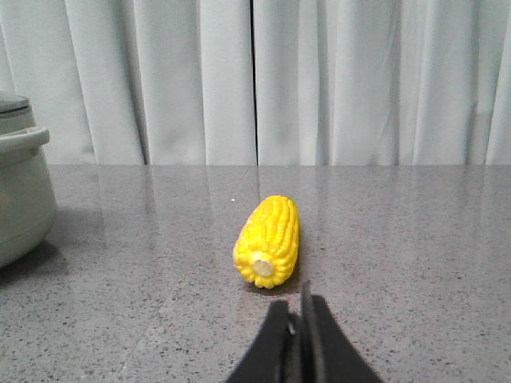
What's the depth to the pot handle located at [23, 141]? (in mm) The camera is 345 millimetres from the pot handle located at [23, 141].
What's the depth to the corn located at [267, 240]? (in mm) The camera is 350 millimetres from the corn located at [267, 240].
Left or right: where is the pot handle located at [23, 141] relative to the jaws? Left!
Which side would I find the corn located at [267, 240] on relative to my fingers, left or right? Left!
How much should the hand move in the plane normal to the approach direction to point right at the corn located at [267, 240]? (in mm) The sideways and vertical offset from the gripper's axis to the corn located at [267, 240] is 22 millimetres left and 75 millimetres down.
